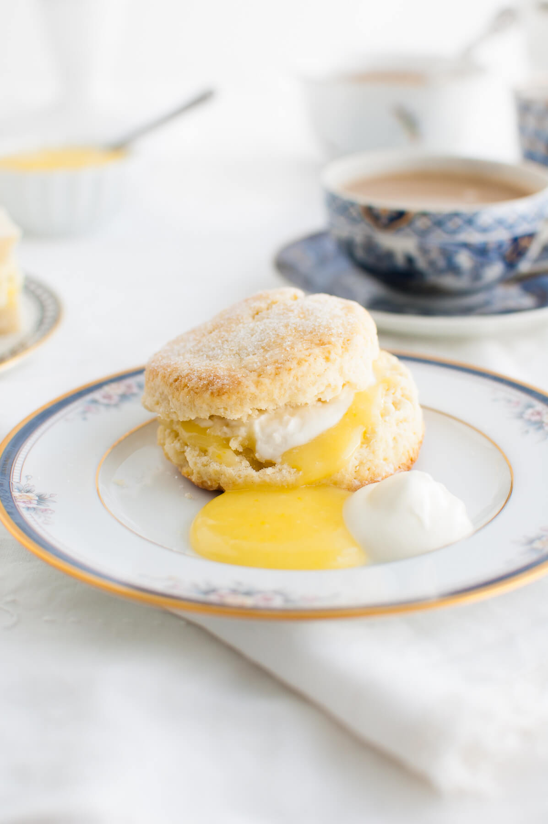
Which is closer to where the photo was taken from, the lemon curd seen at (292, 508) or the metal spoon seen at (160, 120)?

the lemon curd

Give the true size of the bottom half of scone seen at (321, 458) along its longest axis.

6.4 cm

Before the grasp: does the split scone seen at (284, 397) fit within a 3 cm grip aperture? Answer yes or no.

no

